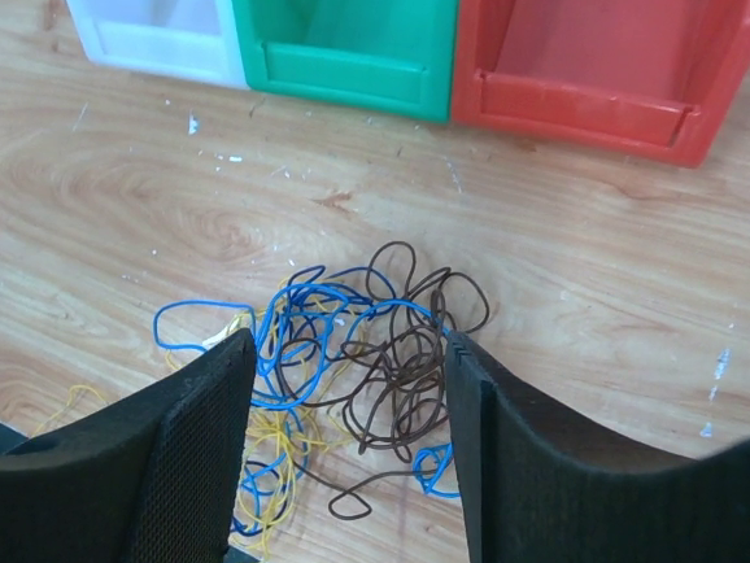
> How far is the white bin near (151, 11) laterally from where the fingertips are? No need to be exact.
15 centimeters to the left.
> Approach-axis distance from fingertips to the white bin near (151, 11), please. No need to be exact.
29 centimeters.
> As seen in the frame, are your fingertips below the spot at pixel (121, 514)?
No.
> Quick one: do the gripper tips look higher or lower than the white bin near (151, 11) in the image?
Lower.
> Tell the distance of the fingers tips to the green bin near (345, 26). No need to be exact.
26 centimeters.
